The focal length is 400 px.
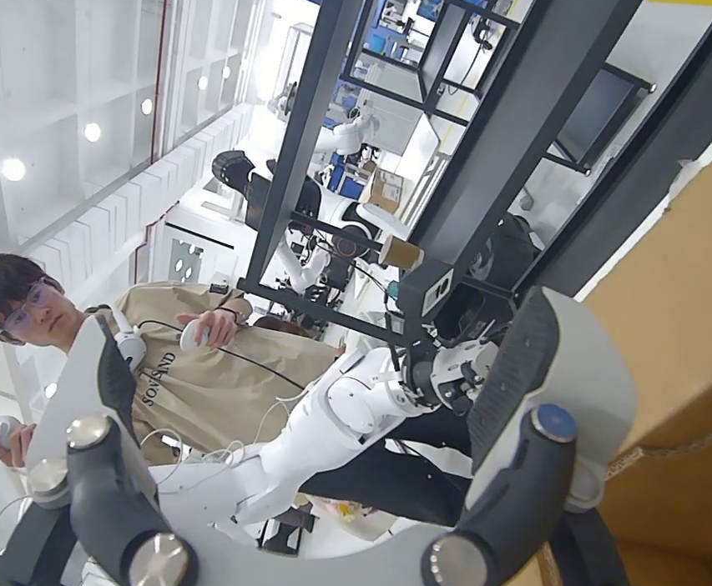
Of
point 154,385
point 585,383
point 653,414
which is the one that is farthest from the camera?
point 154,385

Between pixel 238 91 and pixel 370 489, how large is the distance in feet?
19.286

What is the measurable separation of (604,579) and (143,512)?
81 millimetres

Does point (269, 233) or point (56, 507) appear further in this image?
point (269, 233)

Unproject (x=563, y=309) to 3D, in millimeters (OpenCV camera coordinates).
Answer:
(45, 4, 91)

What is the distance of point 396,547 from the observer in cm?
6.4

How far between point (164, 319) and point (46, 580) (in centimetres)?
92.6

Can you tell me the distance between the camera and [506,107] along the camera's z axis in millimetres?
693

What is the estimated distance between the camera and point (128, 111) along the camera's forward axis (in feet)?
15.255

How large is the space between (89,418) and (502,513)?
7.7 cm

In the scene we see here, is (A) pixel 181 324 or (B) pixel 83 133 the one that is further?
(B) pixel 83 133

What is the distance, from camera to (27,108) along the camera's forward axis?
362.7cm

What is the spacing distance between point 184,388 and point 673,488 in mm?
816

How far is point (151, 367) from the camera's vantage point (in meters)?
0.848

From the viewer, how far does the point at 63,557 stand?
7.0 centimetres

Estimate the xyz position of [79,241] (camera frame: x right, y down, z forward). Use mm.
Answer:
(-2908, -505, 3995)

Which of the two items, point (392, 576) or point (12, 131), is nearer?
point (392, 576)

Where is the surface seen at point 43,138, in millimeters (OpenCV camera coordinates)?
(-3272, -1585, 3846)

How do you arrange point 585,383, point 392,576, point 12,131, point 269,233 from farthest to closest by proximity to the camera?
point 12,131 → point 269,233 → point 585,383 → point 392,576

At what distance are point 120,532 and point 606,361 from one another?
93 millimetres

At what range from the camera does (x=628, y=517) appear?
26.8cm

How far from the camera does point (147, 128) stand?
16.469ft

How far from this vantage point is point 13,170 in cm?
361.6
